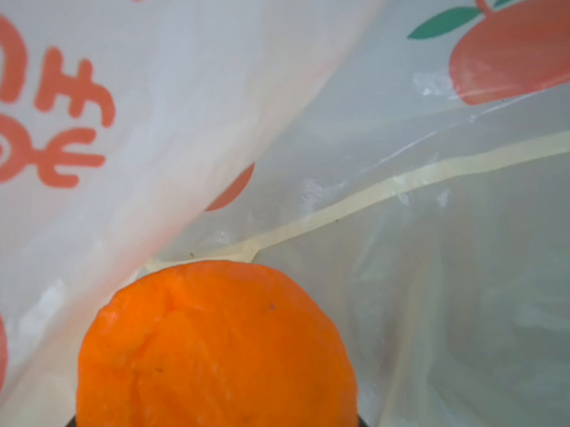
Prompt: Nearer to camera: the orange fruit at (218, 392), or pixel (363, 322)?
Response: the orange fruit at (218, 392)

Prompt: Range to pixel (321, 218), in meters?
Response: 0.196 meters

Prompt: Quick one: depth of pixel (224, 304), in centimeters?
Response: 7.4 centimeters

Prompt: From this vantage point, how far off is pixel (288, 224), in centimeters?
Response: 20.2 centimeters

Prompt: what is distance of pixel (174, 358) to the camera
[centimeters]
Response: 6.7 centimeters

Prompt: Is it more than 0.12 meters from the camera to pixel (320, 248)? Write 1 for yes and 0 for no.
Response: 1

